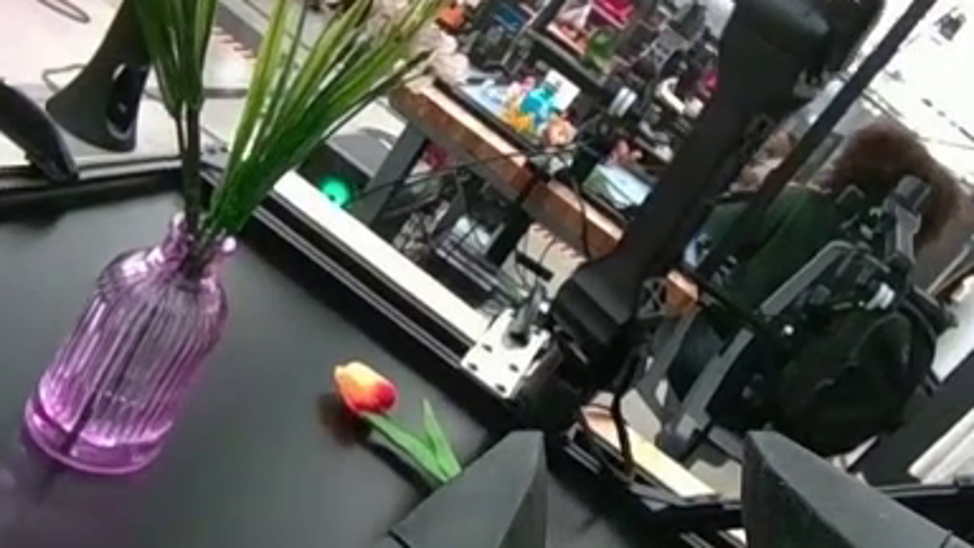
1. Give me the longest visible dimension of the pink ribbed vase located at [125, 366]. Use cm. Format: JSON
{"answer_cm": 12.4}
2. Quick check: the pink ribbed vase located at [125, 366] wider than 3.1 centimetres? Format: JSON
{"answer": true}
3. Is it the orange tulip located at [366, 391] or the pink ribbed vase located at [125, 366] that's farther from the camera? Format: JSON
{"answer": "orange tulip"}
